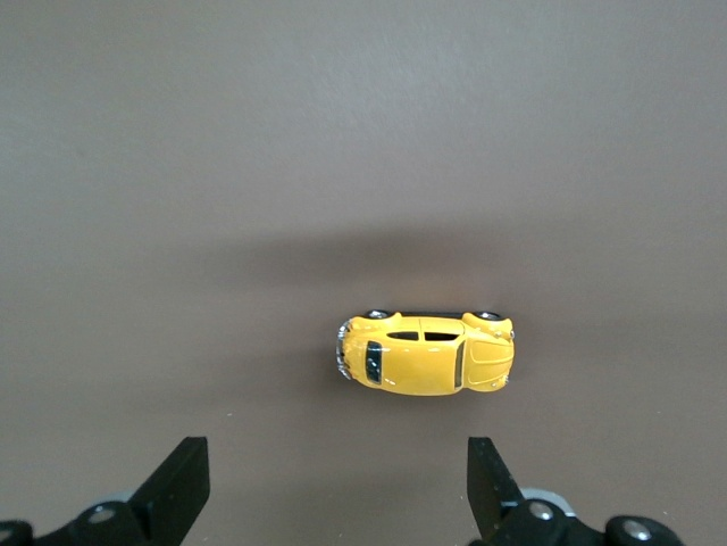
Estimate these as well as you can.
- Estimate the distance between the camera and the spot at pixel (562, 323).
A) 0.40 m
B) 0.28 m
- B) 0.28 m
- Find the distance between the spot at pixel (360, 23) and the camera.
A) 0.46 m
B) 0.24 m
- B) 0.24 m
- What is the distance between the spot at pixel (11, 371) and the spot at pixel (436, 491), measured point to point?
A) 0.48 m
B) 1.13 m
C) 0.31 m
D) 0.73 m
- C) 0.31 m
- Work out how far the spot at pixel (11, 371) is from the camera's viewpoint.
A) 0.15 m
B) 0.30 m
C) 0.60 m
- B) 0.30 m
- Please tell me the depth of the spot at pixel (182, 284) as seen from the camera.
A) 0.28 m
B) 0.16 m
C) 0.06 m
D) 0.10 m
- A) 0.28 m
- How far does the spot at pixel (436, 491) lie from the point of view of this shot?
A) 0.03 m
B) 0.31 m
C) 0.15 m
D) 0.07 m
- B) 0.31 m
- What's the depth of the spot at pixel (634, 234) in this frame?
A) 0.26 m
B) 0.11 m
C) 0.08 m
D) 0.17 m
- A) 0.26 m
